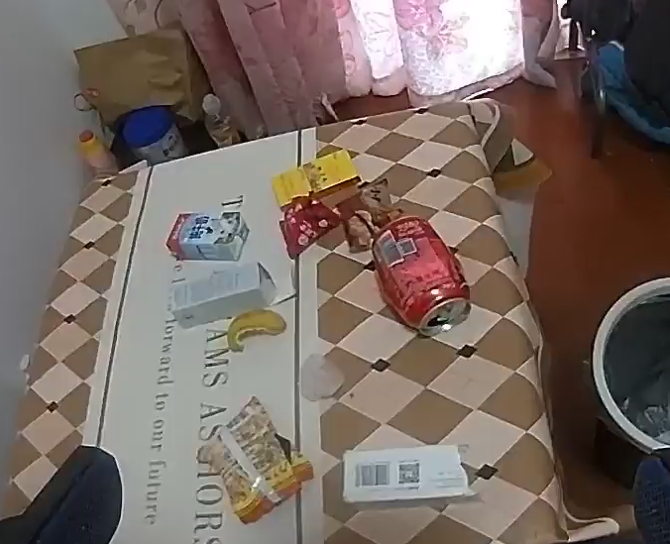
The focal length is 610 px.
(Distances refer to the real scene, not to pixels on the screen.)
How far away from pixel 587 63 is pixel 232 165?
0.907 m

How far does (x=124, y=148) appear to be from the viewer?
1423mm

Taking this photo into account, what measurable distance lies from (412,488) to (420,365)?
0.428 ft

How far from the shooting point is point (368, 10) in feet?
4.209

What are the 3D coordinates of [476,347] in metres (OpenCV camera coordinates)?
(0.130, 0.070, 0.555)

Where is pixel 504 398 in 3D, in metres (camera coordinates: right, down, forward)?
(0.149, 0.112, 0.517)

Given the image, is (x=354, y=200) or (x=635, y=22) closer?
(x=354, y=200)

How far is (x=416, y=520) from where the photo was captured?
0.473 meters

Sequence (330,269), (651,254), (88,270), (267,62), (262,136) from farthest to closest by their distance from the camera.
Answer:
(262,136) > (267,62) > (651,254) > (88,270) > (330,269)

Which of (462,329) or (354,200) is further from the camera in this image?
(354,200)

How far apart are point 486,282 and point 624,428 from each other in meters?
0.246

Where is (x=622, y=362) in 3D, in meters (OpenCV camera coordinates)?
(0.401, 0.127, 0.784)

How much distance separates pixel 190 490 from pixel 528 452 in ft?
1.011

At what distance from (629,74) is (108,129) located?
4.049 ft

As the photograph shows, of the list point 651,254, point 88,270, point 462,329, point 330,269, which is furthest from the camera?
point 651,254

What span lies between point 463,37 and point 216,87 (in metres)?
0.563

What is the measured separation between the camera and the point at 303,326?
61.8 cm

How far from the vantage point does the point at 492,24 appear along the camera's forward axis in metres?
1.262

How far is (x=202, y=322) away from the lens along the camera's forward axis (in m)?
0.651

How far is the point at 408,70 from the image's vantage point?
136.3cm

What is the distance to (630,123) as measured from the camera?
1.150 meters

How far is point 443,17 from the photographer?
4.009 ft

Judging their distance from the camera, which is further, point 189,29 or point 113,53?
point 113,53
